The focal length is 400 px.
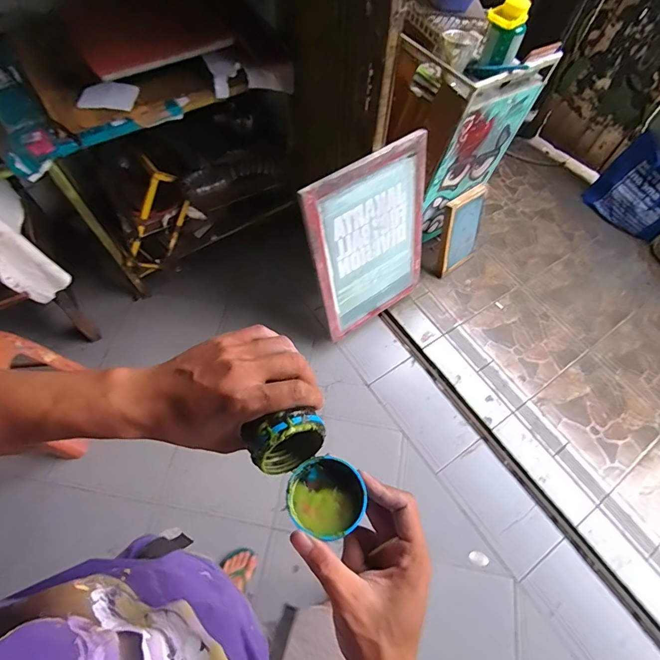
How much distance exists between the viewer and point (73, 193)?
1187mm

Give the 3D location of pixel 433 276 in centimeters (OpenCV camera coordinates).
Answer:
(48.2, -24.8, 183.6)

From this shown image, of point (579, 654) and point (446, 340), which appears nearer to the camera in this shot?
point (579, 654)

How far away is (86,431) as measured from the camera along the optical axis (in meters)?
0.295

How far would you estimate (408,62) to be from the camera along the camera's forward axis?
3.971 feet

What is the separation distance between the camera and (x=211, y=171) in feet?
4.594

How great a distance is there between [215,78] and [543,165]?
6.640ft

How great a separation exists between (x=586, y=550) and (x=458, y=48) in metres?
1.669

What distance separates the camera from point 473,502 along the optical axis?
140.6 centimetres

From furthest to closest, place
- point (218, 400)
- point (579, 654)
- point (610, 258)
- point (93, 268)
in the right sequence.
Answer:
point (610, 258), point (93, 268), point (579, 654), point (218, 400)

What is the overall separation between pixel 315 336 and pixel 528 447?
36.79 inches

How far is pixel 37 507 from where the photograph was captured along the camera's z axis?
4.393 ft

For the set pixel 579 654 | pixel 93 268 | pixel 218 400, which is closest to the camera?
pixel 218 400

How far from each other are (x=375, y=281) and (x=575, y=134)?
175.7 cm

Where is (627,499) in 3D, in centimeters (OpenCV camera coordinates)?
(105.4, 60.0, 140.3)

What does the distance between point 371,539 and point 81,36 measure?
1.569 meters

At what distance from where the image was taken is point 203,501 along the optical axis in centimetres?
140.7

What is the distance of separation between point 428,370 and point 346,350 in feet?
1.132

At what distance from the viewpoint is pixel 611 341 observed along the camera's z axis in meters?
1.750

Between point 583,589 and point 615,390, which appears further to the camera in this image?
point 615,390

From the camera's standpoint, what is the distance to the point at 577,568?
130.6cm

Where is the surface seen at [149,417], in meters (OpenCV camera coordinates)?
(-0.135, 0.065, 0.296)

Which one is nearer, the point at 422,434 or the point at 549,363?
the point at 422,434
